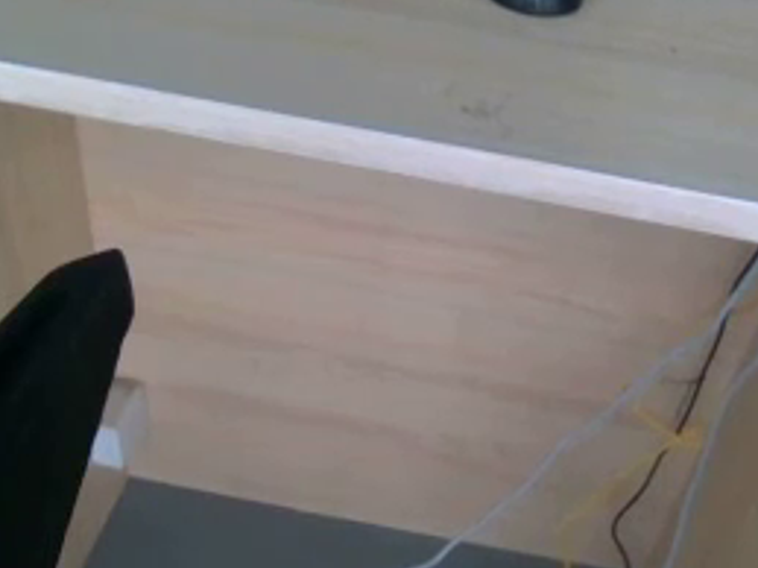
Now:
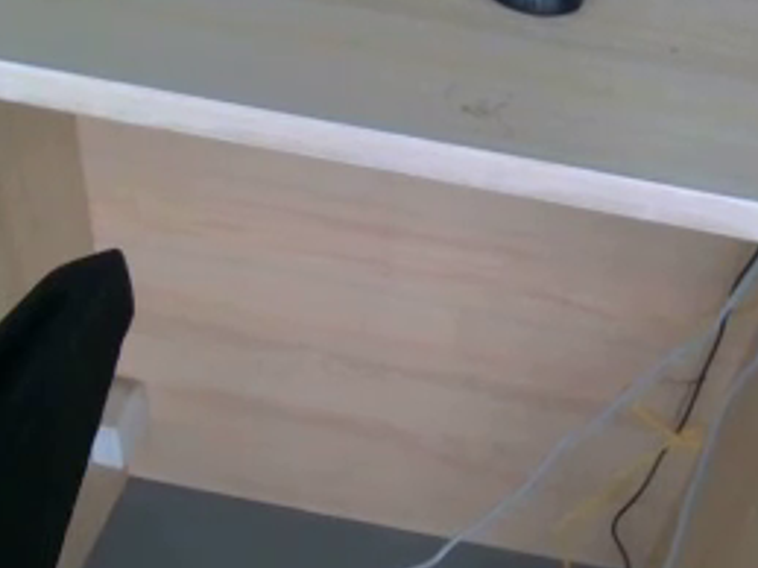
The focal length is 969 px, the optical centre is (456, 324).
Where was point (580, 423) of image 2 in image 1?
[580, 423]
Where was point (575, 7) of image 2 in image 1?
[574, 7]
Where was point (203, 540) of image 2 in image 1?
[203, 540]
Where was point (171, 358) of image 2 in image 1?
[170, 358]
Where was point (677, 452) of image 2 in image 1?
[677, 452]
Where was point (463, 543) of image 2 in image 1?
[463, 543]
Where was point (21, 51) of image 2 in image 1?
[18, 52]
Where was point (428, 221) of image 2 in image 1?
[427, 221]
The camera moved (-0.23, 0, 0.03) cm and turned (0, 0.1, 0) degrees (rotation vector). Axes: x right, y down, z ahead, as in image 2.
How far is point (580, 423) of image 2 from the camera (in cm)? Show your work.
In image 1: (580, 423)
Lens distortion: small
With the camera's turn undone = (580, 423) rotated by (0, -0.1, 0) degrees = (578, 423)
Shift in x = 578 − 580 = -2 px, too small to triangulate
Depth by eye ≈ 112.4 cm
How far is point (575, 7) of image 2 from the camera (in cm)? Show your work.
In image 1: (574, 7)
Lens distortion: small
With the camera's turn undone = (574, 7) rotated by (0, -0.1, 0) degrees = (572, 7)
Shift in x = 572 − 575 = -3 px, too small to triangulate
Depth by eye ≈ 47.7 cm
